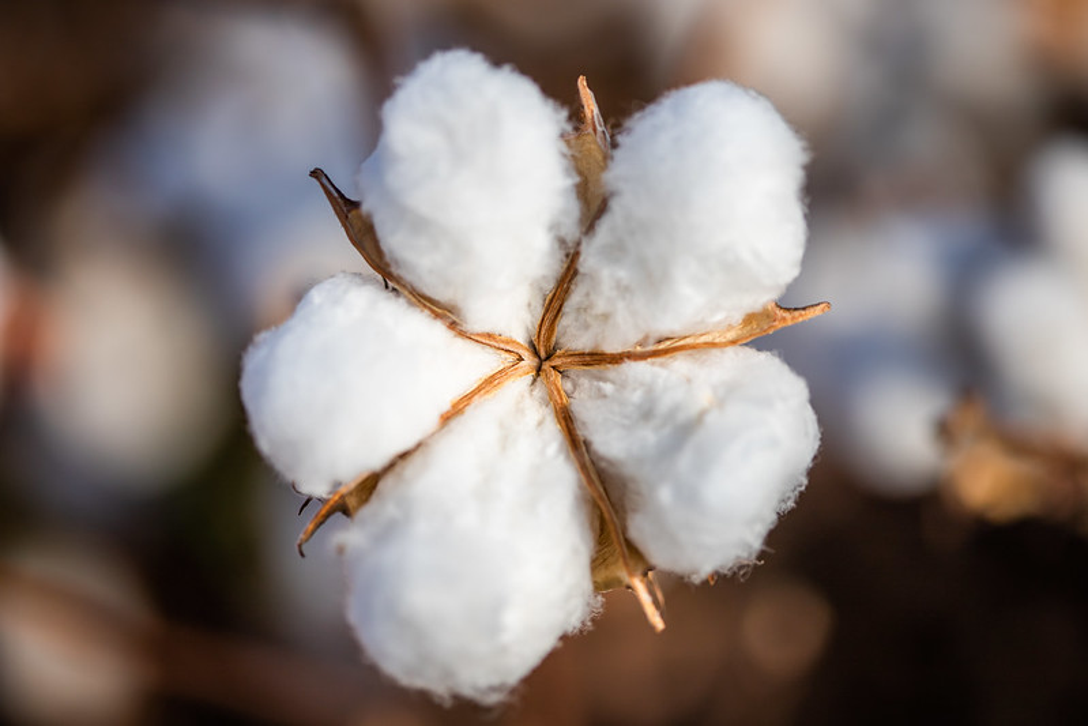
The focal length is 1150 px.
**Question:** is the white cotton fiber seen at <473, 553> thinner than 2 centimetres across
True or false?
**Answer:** False.

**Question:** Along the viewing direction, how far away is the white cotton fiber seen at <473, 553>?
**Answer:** 14 centimetres, roughly.

